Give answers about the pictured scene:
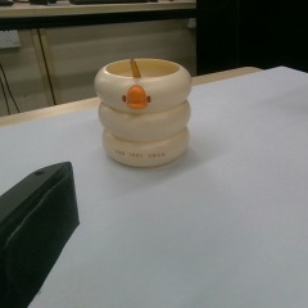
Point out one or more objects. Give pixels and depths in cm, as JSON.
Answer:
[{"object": "cream ringed cup", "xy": [143, 117], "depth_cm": 27.4}]

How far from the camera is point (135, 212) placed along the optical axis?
9.91 inches

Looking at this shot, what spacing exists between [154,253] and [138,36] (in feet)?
5.35

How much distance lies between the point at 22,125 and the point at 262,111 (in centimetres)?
36.4

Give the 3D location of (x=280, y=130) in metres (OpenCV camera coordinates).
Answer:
(0.178, -0.034, 0.378)

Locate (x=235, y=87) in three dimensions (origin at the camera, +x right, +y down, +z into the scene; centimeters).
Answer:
(16.1, -13.0, 53.7)

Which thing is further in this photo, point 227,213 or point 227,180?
point 227,180

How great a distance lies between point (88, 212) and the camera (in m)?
0.26

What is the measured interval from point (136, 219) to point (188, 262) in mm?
62

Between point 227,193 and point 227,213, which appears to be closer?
point 227,213

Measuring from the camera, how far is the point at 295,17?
1.12m

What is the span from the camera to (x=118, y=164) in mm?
318

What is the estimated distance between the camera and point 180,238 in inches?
8.82

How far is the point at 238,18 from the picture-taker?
141.7cm

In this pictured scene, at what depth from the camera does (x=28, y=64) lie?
54.23 inches

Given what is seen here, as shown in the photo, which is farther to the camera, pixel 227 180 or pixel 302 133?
pixel 302 133

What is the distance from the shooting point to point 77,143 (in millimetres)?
363
